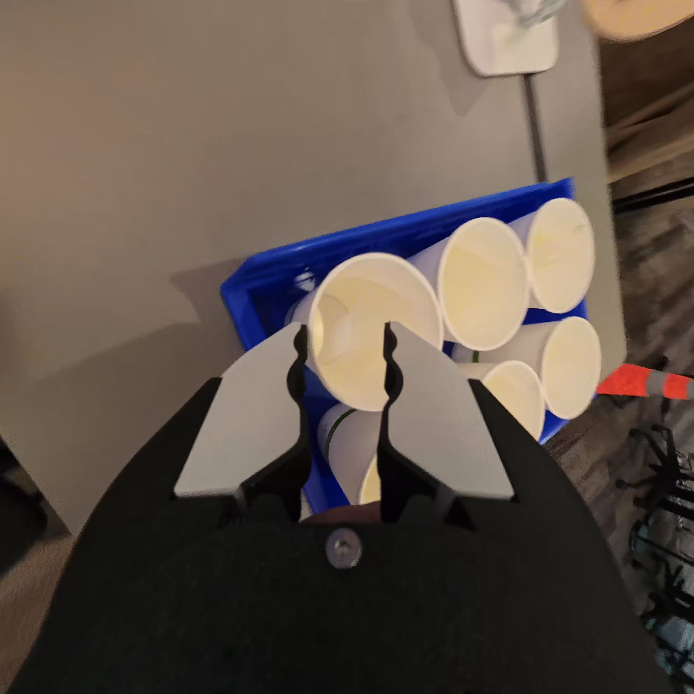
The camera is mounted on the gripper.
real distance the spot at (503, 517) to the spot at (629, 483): 3193 millimeters.
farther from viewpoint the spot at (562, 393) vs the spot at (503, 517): The spot at (562, 393).
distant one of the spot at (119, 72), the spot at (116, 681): The spot at (119, 72).
